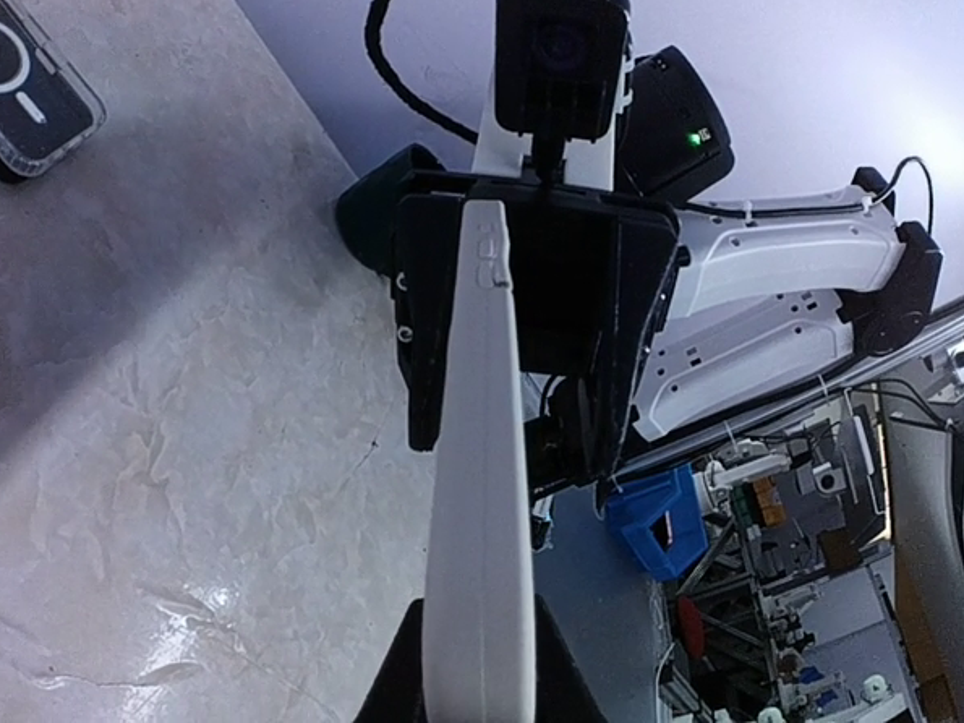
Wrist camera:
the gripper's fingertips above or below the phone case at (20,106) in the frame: below
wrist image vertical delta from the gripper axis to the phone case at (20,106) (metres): up 0.098
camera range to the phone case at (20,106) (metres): 0.204
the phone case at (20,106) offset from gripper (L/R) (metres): left 0.219
